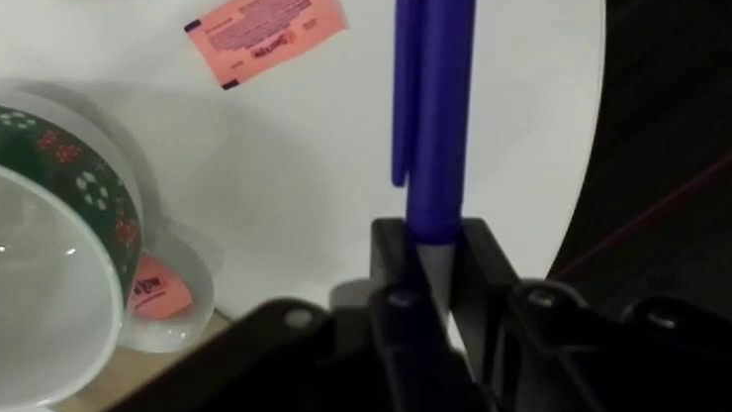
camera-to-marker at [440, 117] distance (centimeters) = 14.8
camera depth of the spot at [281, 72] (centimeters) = 31.9
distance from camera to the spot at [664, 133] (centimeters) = 122.0
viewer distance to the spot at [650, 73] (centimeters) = 117.1
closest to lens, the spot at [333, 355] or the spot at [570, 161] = spot at [333, 355]
